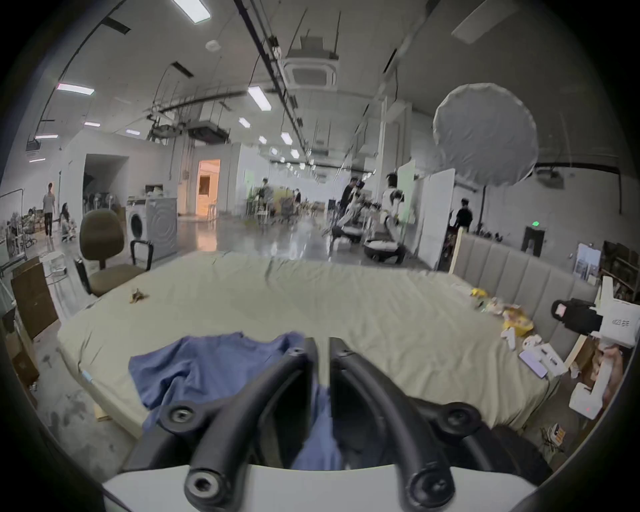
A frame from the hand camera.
From the camera's point of view, which is nearer: pixel x=433, y=294 or pixel x=166, y=166?
A) pixel x=433, y=294
B) pixel x=166, y=166
-> A
distance camera pixel x=390, y=277
A) 3.6 feet
B) 1.7 feet
-> A
how far past pixel x=182, y=234 is pixel x=248, y=226, depth-wise
A) 9.6 feet
B) 18.2 feet
C) 5.1 feet
-> C
Pixel x=330, y=283 or pixel x=378, y=168, which one's closer?
A) pixel x=378, y=168
B) pixel x=330, y=283
-> B
